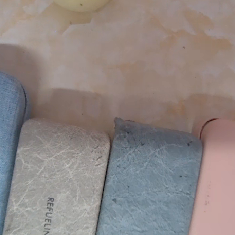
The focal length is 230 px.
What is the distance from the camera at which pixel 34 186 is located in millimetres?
165

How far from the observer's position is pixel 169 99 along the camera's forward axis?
0.677ft

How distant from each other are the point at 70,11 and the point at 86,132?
10.7cm

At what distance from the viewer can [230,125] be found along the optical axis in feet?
0.582

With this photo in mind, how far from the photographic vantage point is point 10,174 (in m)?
0.166

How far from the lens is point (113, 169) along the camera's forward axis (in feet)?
0.548

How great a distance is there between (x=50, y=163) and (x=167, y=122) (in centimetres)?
10.5

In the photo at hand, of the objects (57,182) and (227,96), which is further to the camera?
(227,96)

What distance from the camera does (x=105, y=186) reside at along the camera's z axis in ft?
0.550

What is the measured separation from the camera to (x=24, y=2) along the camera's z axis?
0.687ft

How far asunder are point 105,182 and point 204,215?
0.259 feet

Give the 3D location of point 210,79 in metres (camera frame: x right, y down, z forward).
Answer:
(0.083, -0.031, 0.209)

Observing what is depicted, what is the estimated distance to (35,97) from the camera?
0.667ft

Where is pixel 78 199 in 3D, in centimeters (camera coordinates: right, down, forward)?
(-2.8, 5.7, 16.5)

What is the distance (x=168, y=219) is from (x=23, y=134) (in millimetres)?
123

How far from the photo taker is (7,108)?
168 millimetres

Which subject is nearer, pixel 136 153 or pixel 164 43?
pixel 136 153

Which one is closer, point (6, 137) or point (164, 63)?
point (6, 137)

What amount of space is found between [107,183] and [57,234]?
0.165 feet

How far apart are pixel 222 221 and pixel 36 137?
15.3 cm

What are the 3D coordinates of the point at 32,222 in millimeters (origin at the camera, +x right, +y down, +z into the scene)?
(-63, 73, 163)
